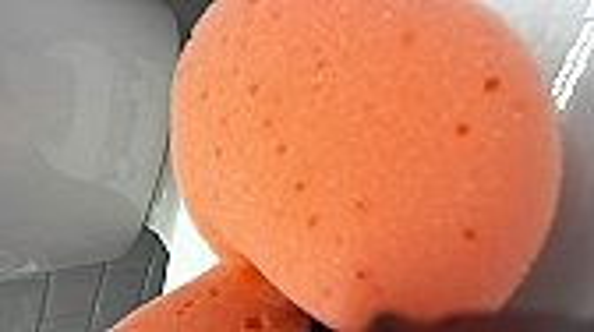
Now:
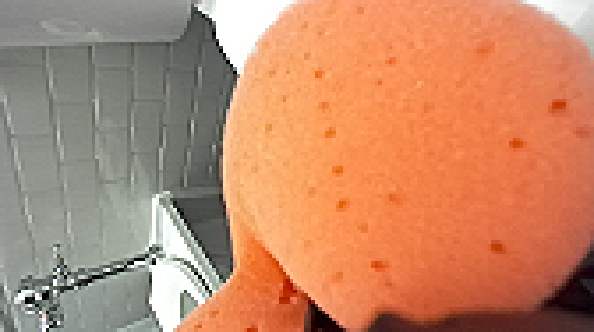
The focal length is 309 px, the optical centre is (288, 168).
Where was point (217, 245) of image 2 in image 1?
out of view
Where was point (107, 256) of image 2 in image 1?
out of view
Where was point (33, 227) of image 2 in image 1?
out of view
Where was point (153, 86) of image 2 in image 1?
[78, 293]
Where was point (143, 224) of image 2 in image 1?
out of view
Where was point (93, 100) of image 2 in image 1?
out of view
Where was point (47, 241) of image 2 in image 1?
out of view
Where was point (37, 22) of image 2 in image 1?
out of view
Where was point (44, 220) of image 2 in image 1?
out of view
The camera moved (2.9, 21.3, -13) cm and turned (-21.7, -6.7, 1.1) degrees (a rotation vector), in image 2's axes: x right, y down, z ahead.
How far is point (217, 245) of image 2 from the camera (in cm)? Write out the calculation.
In image 1: out of view, so can't triangulate
Depth ~ 102.6 cm
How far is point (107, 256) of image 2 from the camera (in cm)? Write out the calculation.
In image 1: out of view, so can't triangulate
Depth ~ 100.9 cm
